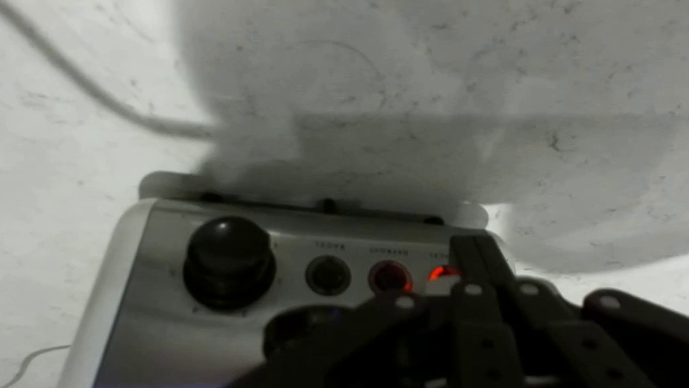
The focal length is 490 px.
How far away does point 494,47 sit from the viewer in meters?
0.158

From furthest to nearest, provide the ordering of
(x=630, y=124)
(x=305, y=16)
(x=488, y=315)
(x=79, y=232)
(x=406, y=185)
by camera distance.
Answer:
1. (x=79, y=232)
2. (x=406, y=185)
3. (x=630, y=124)
4. (x=305, y=16)
5. (x=488, y=315)

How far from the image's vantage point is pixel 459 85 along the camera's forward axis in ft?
0.559

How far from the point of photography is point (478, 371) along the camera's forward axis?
3.38 inches

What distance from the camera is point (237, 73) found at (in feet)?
0.559

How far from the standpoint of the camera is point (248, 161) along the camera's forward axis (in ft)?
0.674

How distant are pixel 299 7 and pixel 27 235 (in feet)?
0.625

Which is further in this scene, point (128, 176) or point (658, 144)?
point (128, 176)

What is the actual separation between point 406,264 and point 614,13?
107 mm

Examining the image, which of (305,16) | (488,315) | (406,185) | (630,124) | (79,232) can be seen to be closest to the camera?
(488,315)

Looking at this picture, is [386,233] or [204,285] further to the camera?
[386,233]

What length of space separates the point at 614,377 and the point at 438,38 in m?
0.112

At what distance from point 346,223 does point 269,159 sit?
42mm

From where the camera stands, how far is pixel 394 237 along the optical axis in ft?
0.626

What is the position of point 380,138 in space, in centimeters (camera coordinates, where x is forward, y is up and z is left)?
(19.2, 2.2, -1.4)

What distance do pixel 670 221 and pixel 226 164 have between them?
0.210 metres

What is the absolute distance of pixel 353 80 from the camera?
0.170 m

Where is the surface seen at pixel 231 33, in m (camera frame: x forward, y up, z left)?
(0.158, 0.050, 0.035)

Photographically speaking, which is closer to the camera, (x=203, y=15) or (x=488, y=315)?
(x=488, y=315)

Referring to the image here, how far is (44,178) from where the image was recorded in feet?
0.713

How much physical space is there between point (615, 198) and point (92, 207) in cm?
23.9

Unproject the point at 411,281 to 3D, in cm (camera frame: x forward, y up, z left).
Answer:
(17.9, -3.2, -2.5)

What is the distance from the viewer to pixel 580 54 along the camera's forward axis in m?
0.158
